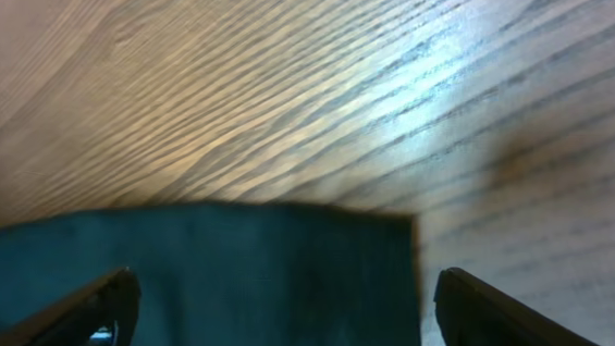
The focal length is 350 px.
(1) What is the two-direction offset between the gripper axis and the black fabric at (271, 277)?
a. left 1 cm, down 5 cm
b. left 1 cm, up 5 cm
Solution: a. left 1 cm, down 5 cm
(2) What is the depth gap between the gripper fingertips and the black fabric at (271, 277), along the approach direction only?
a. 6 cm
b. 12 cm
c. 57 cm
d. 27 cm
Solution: a. 6 cm
